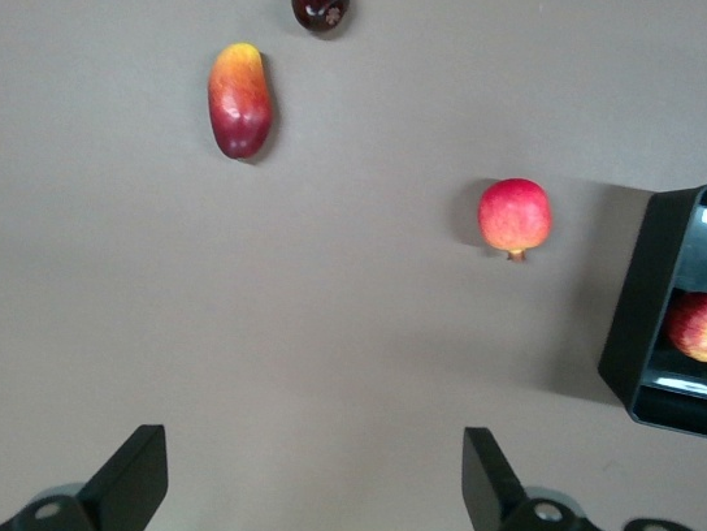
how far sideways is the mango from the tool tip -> Left: 10.2 centimetres
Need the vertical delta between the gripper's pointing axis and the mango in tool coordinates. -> Up: 20.6 centimetres
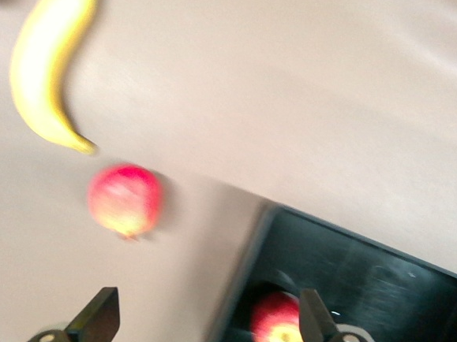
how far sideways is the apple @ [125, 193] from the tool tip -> Left: 9.7 centimetres
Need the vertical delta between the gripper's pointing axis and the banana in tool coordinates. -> Up: 22.6 centimetres
